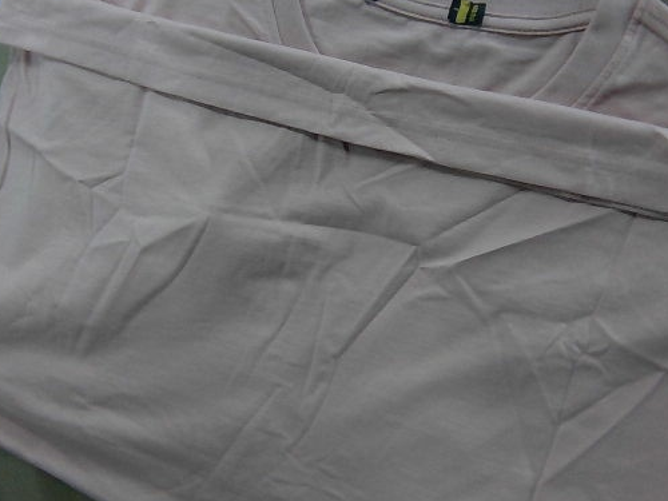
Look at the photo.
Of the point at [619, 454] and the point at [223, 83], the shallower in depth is the point at [619, 454].
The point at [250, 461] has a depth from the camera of 0.341 meters.
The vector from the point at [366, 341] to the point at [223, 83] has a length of 0.163 meters.
